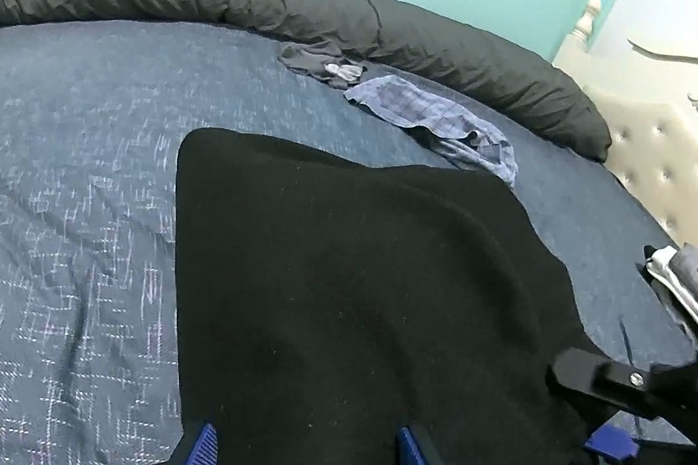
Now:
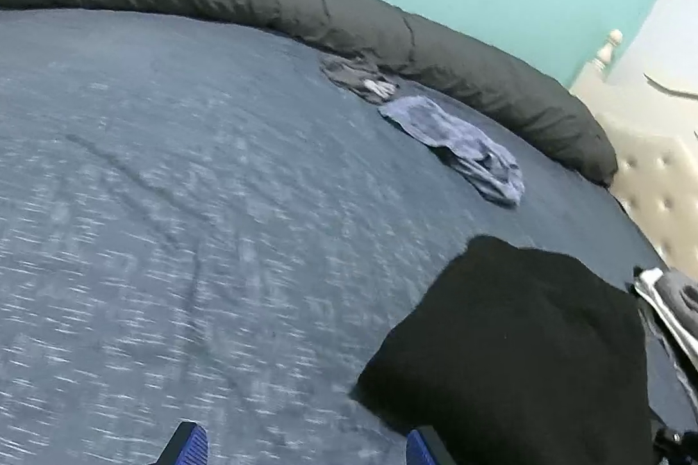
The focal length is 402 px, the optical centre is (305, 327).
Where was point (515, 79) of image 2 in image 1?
[494, 54]
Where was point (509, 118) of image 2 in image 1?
[492, 97]
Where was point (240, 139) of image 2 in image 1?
[162, 139]
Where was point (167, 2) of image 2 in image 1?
[107, 7]
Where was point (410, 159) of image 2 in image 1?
[381, 144]
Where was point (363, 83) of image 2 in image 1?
[325, 67]
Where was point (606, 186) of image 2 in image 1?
[601, 161]
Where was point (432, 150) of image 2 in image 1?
[408, 133]
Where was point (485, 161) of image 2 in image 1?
[471, 140]
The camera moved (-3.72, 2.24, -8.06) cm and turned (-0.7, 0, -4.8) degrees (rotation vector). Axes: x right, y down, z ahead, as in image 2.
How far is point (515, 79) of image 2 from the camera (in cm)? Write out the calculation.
In image 1: (494, 54)
Lens distortion: too large to triangulate
Depth ~ 78.4 cm
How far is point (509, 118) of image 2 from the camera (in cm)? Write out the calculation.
In image 1: (492, 97)
Lens distortion: too large to triangulate
Depth ~ 83.0 cm
